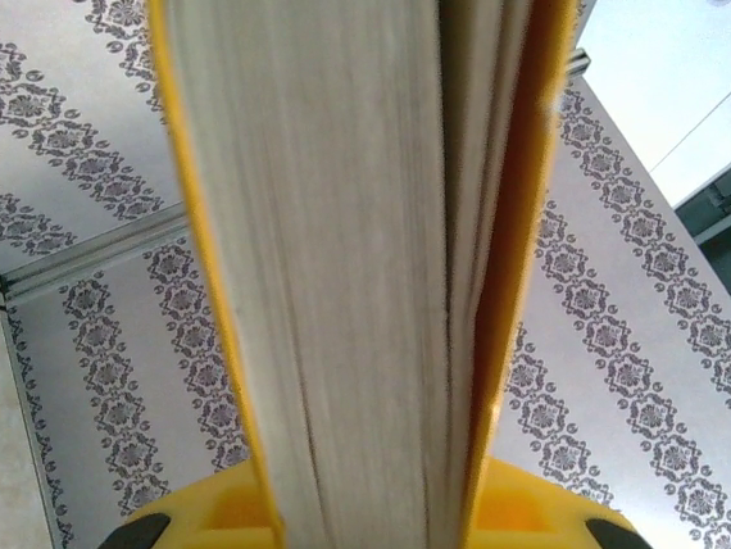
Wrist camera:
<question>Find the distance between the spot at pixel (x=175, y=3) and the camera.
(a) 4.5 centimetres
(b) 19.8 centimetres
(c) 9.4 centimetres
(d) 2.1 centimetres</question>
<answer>(a)</answer>
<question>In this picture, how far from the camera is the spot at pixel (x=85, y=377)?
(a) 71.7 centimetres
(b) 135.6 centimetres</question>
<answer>(a)</answer>
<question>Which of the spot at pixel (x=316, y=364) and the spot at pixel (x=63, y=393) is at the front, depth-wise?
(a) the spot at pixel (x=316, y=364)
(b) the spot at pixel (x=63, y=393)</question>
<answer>(a)</answer>
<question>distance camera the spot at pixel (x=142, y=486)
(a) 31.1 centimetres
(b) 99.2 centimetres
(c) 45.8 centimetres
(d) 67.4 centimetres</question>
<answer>(d)</answer>
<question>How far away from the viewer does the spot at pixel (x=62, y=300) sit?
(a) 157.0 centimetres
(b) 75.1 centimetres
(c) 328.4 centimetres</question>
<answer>(b)</answer>
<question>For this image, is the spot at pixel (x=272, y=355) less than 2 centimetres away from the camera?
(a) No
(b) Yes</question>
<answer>(a)</answer>
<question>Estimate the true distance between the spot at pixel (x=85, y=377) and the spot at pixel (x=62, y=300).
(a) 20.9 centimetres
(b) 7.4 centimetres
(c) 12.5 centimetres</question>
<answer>(c)</answer>
